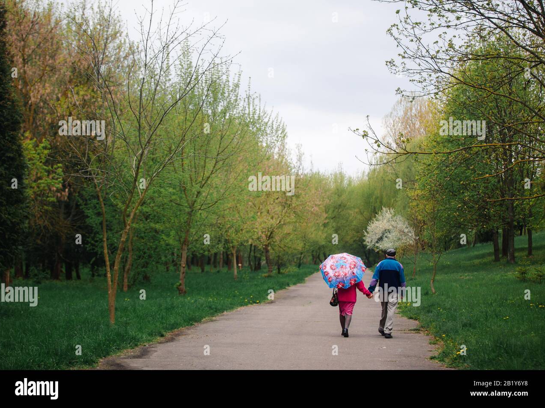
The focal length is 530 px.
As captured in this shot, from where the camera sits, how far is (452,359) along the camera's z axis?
876cm

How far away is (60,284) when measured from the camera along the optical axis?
31.9 m

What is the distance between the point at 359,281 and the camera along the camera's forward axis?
12254mm

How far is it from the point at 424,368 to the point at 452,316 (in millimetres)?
5593

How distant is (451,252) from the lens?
5501 cm

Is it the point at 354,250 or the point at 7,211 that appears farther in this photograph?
the point at 354,250

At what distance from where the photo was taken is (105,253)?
12.1 meters

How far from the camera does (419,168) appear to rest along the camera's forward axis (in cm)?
2270

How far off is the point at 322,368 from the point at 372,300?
15.6 metres

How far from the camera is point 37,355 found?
28.2 ft

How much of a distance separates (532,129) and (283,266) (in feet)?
106

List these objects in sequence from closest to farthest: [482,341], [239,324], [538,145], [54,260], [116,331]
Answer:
[482,341]
[116,331]
[239,324]
[538,145]
[54,260]

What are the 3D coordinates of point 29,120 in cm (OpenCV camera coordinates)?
(-1232, -421, 2707)

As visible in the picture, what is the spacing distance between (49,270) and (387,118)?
3687cm

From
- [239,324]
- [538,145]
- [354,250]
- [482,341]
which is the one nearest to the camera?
[482,341]

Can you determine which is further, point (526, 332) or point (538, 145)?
point (538, 145)

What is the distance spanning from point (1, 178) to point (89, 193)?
30.3ft

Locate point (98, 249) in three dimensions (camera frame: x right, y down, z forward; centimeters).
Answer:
(-1017, 267, 3132)

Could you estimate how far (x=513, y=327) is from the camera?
10.5 metres

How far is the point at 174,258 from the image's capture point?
30.2m

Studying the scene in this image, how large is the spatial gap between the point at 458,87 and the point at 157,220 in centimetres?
1698

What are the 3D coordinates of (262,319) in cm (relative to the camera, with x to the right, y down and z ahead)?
(-30, 337, 1552)

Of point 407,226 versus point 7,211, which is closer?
point 7,211
